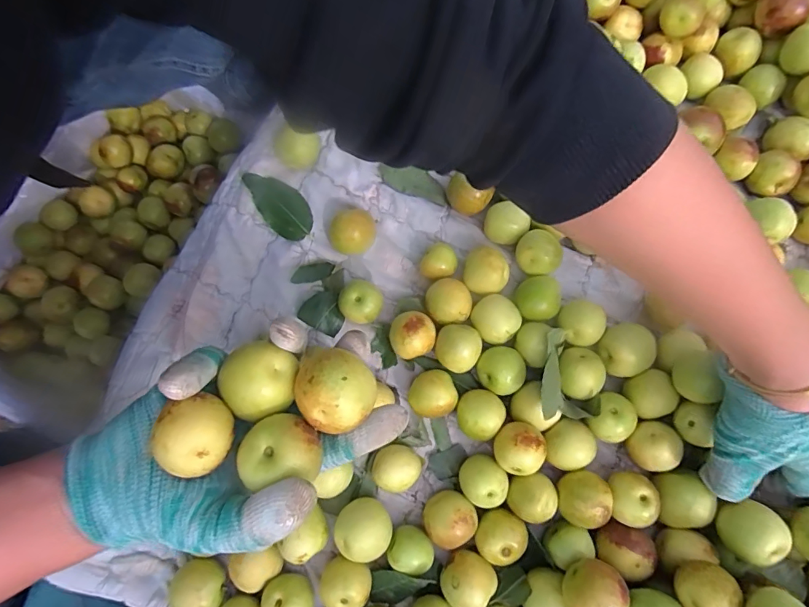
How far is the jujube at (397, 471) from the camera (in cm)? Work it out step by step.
Opposite edges: (371, 468), (423, 468)
Physical span ≈ 3.8 cm
Span in the image = 423 − 371 = 52 px
Focal length ≈ 470 px
Distance = focal length × physical span / span in the image = 470 × 3.8 / 52 = 34.3 cm
